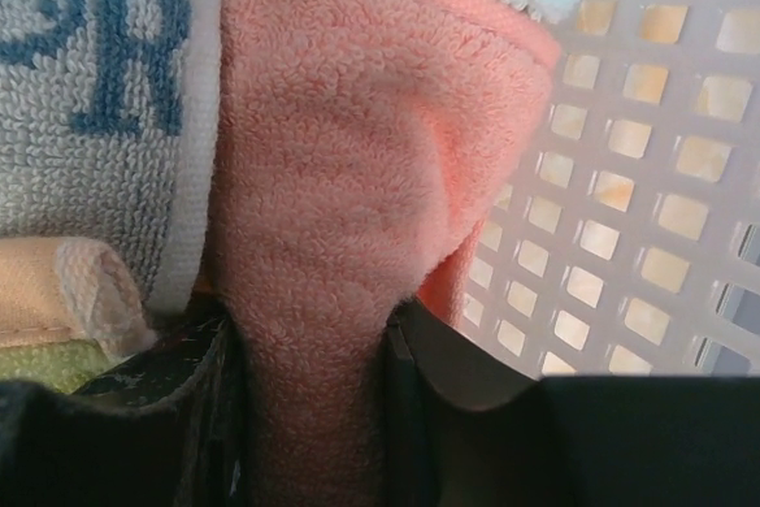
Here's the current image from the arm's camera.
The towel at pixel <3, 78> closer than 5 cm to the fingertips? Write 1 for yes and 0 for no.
0
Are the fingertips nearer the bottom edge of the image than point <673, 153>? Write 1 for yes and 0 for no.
1
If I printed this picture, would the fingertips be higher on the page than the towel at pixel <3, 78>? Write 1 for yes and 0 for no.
0
